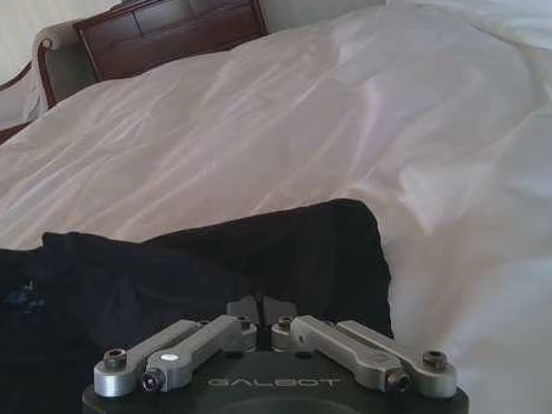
From the camera's point of view, is the spot at pixel (83, 83) or the spot at pixel (502, 213) farther away? The spot at pixel (83, 83).
How much farther from the viewer is the spot at pixel (85, 77) than the spot at pixel (464, 275)? A rough figure will do. 2.94 m.
which is nearer, the spot at pixel (24, 228) or the spot at pixel (541, 122) The spot at pixel (541, 122).
What depth does the camera see the spot at pixel (178, 11) at? A rough figure will do. 2.87 m.
Length of the straight line joining the spot at pixel (85, 77) and the spot at pixel (502, 213)? A rough figure will do. 3.39 m.
how far away is the spot at pixel (83, 83) from the spot at pixel (541, 122)
A rough figure will do. 3.27 m.
